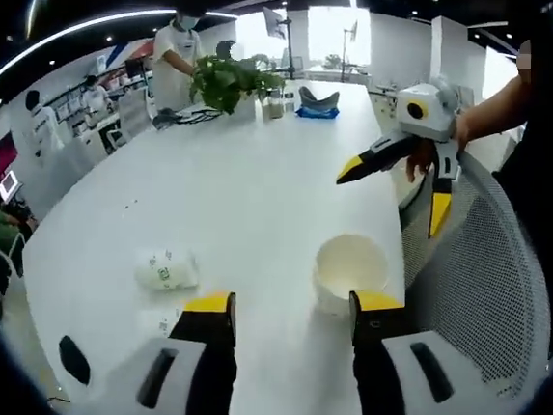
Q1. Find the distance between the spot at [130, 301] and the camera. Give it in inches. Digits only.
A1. 9.8

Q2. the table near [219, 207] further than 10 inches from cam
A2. yes

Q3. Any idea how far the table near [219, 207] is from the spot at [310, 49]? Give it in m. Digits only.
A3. 5.662

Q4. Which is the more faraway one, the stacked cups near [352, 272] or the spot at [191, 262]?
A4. spot at [191, 262]

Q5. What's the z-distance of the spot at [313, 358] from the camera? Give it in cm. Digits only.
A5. 19.1

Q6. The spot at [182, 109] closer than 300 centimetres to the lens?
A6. yes

